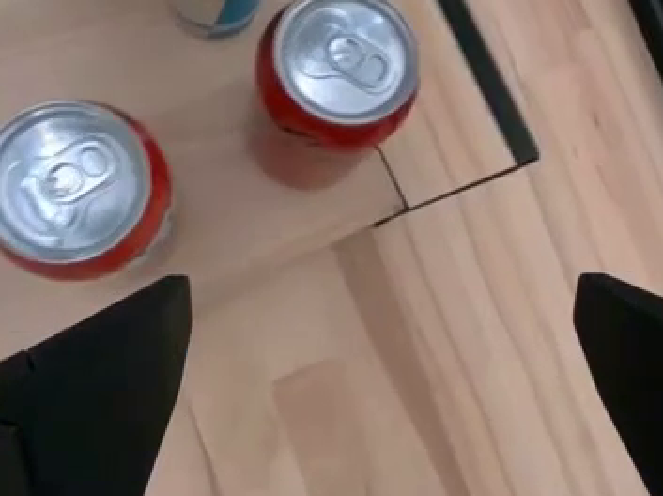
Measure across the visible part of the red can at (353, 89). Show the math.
Real size ≈ 6.0 cm
Opposite edges: (258, 82), (415, 94)
Apparent size = √((415 − 258)² + (94 − 82)²) = 157 px
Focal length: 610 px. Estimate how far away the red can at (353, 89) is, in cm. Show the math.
Distance = focal length × real size / apparent size = 610 × 6.0 / 157 = 23.3 cm
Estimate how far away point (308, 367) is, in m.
0.37
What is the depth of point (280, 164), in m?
0.30
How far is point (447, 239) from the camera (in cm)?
39.9
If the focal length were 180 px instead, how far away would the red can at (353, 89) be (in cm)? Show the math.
Distance = focal length × real size / apparent size = 180 × 6.0 / 157 = 6.9 cm
